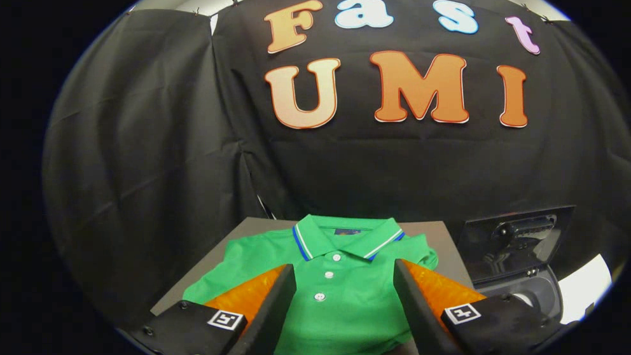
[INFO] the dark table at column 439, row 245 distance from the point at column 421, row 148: 59.7 cm
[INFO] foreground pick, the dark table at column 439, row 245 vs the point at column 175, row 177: the dark table at column 439, row 245
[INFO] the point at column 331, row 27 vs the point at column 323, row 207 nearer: the point at column 331, row 27
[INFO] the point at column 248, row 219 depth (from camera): 42.0 cm
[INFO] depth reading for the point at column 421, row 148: 74.9 cm
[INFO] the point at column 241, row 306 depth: 8.3 cm
